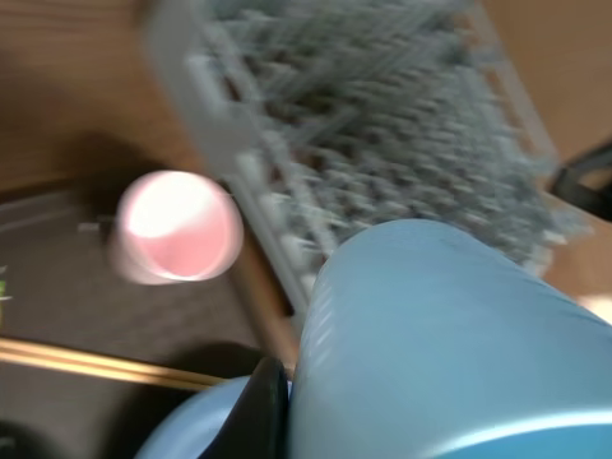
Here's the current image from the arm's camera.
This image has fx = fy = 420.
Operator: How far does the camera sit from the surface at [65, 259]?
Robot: 30.4 cm
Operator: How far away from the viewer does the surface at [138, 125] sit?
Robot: 37.0 cm
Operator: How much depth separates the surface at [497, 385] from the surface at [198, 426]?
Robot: 26.9 cm
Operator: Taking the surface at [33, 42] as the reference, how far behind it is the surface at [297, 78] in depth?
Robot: 14.3 cm
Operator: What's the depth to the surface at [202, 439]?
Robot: 32.4 cm
